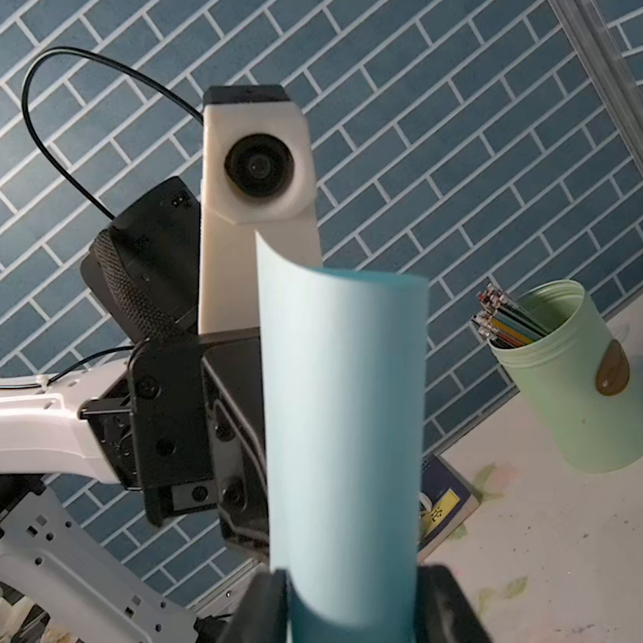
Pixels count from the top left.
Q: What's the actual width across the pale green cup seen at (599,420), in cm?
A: Just about 9.8 centimetres.
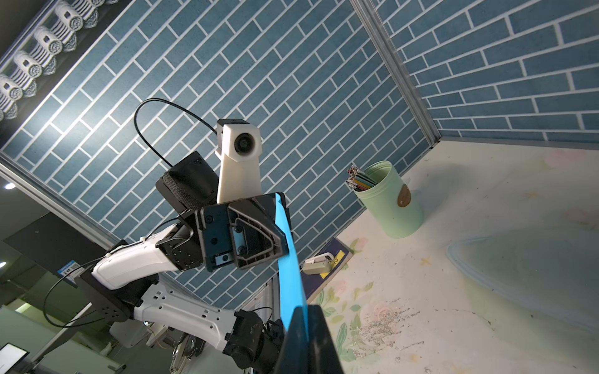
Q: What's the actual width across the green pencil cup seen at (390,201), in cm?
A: Just about 9.9 centimetres.
